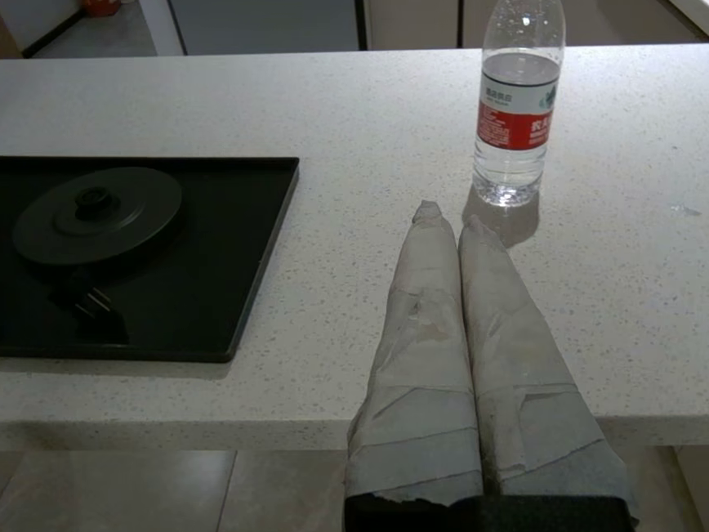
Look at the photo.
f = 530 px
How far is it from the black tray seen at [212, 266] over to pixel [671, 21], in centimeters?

100.5 centimeters

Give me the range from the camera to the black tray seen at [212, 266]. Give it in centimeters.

43.1 centimeters

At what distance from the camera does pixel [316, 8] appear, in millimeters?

1674 millimeters

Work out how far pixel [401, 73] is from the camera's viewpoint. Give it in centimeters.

67.8 centimeters

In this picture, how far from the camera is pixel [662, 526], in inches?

36.1 inches

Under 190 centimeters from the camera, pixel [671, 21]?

yep

